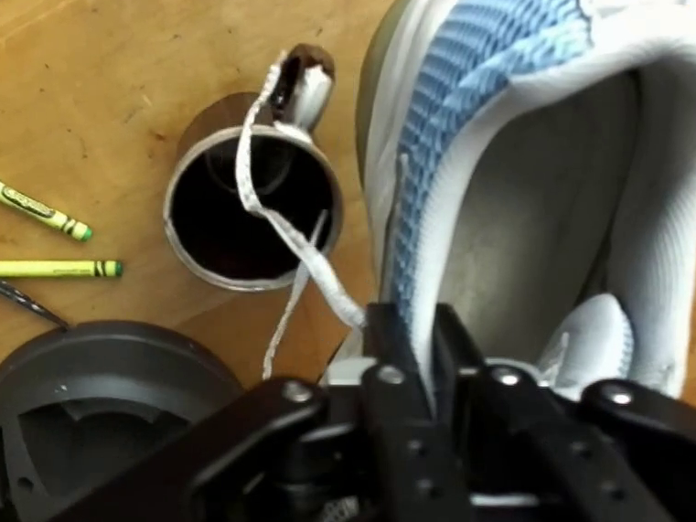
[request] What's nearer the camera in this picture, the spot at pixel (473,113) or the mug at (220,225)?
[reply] spot at pixel (473,113)
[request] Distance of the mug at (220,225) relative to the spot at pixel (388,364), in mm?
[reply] 206
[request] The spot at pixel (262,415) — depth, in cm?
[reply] 11.2
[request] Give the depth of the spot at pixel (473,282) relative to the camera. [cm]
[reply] 20.8
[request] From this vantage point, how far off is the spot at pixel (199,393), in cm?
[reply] 37.2
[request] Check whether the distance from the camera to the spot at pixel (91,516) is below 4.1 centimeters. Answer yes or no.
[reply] no
